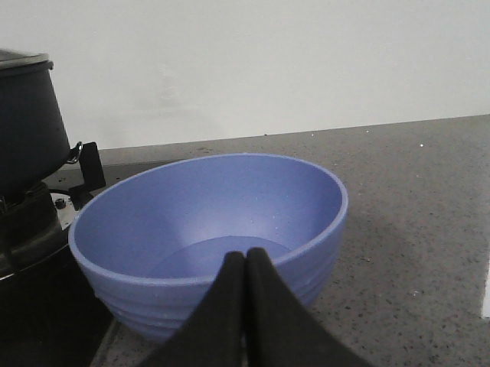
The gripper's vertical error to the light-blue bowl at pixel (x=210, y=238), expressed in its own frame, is 7 centimeters down.
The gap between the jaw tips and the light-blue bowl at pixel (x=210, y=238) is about 17 centimeters.
